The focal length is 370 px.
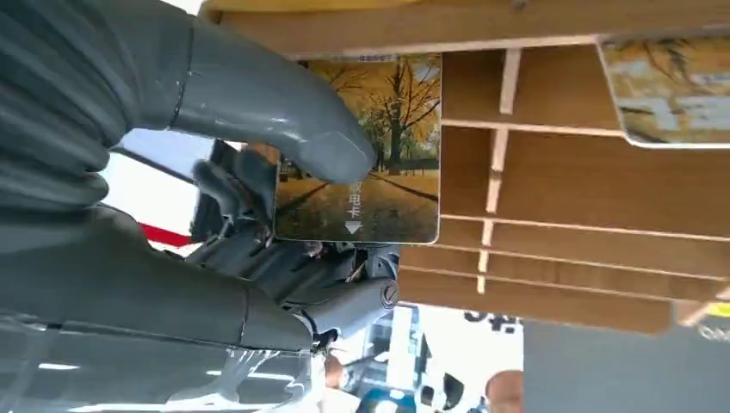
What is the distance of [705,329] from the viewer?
344 millimetres

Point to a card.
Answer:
(405, 163)

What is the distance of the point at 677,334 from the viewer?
0.345 meters
